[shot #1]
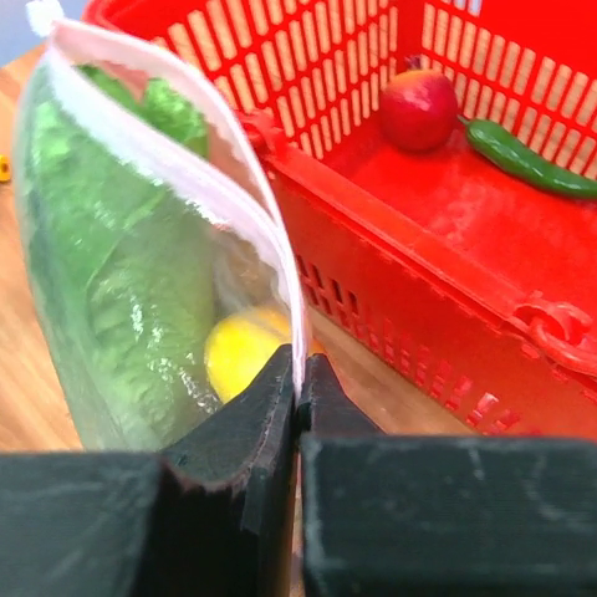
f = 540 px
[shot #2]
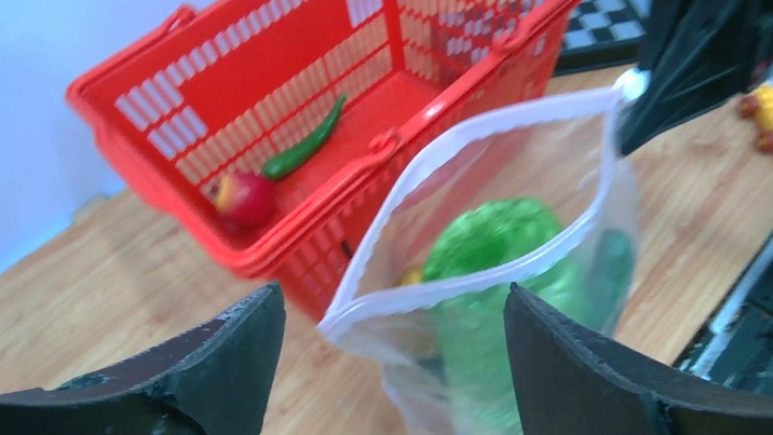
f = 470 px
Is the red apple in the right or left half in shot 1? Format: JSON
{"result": "right"}
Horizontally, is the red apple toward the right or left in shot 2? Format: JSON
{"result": "left"}
